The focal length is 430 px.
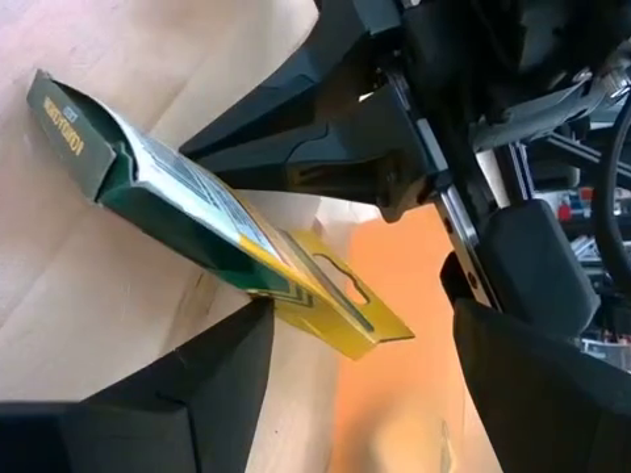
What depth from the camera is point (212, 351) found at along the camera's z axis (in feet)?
0.248

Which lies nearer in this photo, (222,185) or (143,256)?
(222,185)

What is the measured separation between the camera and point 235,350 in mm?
77

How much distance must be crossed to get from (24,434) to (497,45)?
139 mm

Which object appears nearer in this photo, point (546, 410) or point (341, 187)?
point (546, 410)

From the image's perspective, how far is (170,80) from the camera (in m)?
0.146

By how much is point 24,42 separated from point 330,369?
0.582 ft

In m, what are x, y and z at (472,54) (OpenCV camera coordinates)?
(0.047, -0.055, 0.127)

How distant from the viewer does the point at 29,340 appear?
10.7 centimetres

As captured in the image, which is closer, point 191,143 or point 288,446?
point 191,143

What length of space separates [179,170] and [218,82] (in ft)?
0.276

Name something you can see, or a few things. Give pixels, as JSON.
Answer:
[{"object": "green-and-yellow crayon box", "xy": [163, 184]}]

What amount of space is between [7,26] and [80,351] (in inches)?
3.38

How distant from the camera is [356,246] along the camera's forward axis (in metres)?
0.235

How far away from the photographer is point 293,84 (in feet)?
0.457

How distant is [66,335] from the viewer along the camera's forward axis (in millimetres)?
114

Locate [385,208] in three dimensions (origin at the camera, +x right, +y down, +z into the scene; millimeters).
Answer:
(25, -10, 154)

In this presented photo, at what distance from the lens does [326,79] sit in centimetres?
13.9
